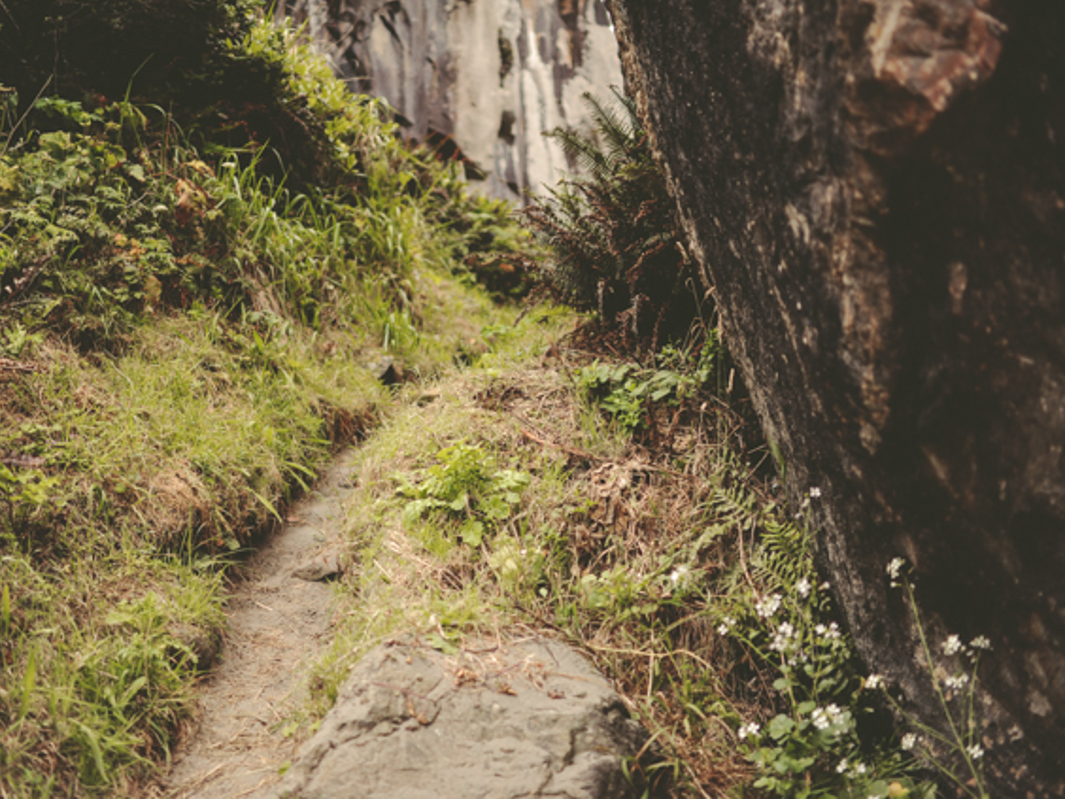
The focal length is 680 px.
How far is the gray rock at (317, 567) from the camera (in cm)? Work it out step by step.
Endpoints: (293, 576), (339, 552)
Physical size ≈ 26.2 cm
Size in pixels = √((339 - 293)² + (576 - 552)²) = 52 px
Distance = focal length × physical size / size in pixels = 680 × 26.2 / 52 = 342.6 cm
